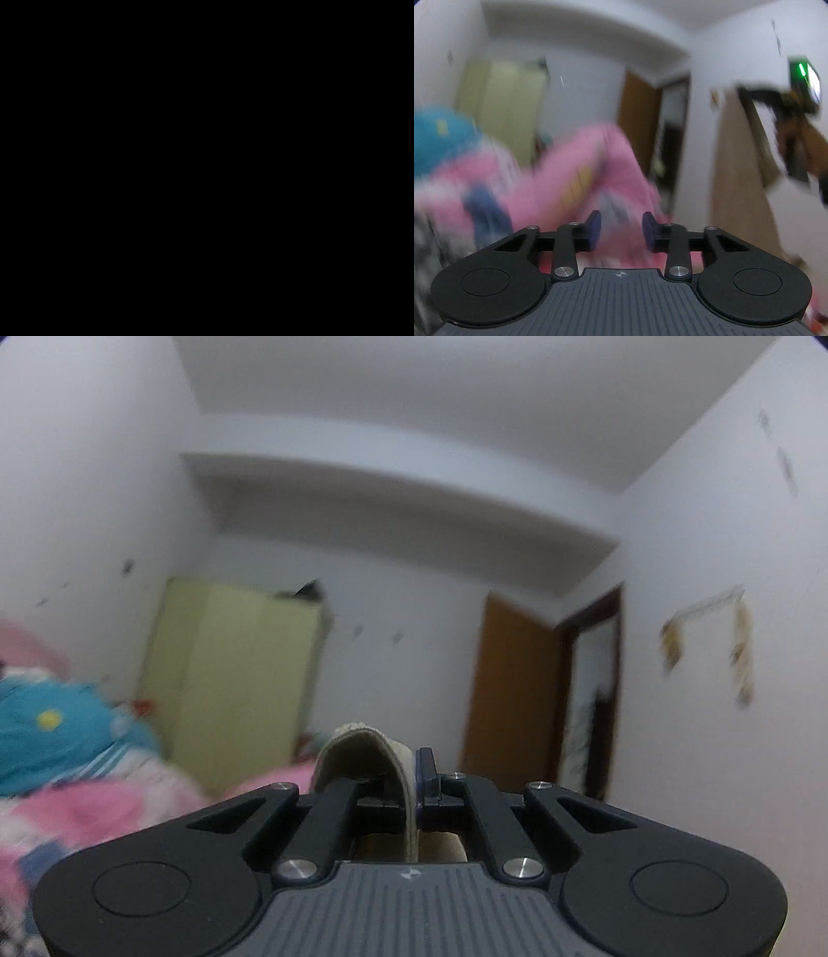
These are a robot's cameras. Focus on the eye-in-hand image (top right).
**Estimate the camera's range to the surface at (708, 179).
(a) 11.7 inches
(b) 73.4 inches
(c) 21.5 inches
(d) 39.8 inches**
b

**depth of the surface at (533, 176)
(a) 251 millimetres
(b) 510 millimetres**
b

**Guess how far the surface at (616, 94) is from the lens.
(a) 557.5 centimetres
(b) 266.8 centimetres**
b

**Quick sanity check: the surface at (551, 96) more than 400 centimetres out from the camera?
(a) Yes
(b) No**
b

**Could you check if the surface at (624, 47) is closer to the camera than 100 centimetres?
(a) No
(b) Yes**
a

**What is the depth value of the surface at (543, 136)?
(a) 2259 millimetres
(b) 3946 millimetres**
a

